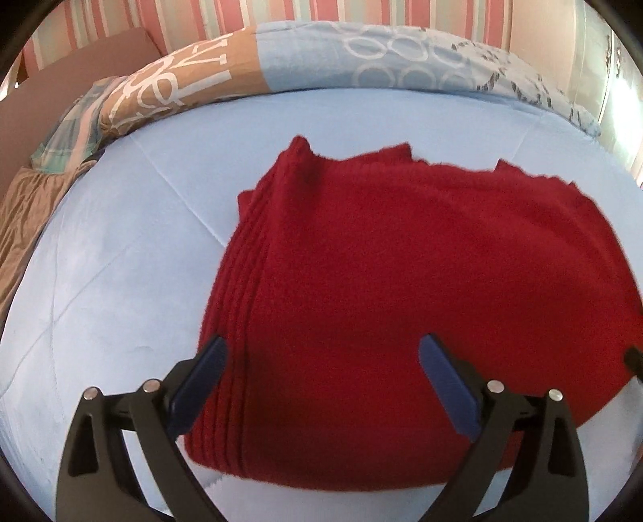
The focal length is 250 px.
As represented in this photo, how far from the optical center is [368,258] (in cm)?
14.4

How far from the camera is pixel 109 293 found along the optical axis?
7.11 inches

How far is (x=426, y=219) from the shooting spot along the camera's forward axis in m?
0.158

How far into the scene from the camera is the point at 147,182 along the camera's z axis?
29.3cm

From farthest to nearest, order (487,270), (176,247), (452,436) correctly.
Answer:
(176,247) > (487,270) > (452,436)

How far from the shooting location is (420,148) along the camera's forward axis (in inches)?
10.69

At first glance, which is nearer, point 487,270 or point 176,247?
point 487,270

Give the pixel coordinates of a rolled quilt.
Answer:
[361, 56]

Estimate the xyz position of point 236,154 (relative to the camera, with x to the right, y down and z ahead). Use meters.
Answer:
(-0.115, -0.147, 0.296)

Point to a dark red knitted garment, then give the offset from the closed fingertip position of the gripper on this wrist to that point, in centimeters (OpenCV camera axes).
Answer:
[402,289], offset (4.4, -2.1, 0.1)

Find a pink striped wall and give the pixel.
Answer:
(321, 12)

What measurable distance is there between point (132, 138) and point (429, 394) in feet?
2.577

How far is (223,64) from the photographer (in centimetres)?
39.0

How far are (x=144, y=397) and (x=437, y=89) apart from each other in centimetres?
66.5

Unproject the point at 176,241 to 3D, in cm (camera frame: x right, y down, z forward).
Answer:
(-14.2, -2.2, 21.2)

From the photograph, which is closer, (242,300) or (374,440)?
(374,440)

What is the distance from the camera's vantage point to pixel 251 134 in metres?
0.330

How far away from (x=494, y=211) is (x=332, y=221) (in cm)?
13.2

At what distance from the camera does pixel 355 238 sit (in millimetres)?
154

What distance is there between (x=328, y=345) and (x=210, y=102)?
648 millimetres

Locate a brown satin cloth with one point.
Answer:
[24,209]

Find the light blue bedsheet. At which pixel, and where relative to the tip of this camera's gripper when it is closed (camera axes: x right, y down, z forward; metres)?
(120, 261), offset (-0.220, -0.037, 0.074)
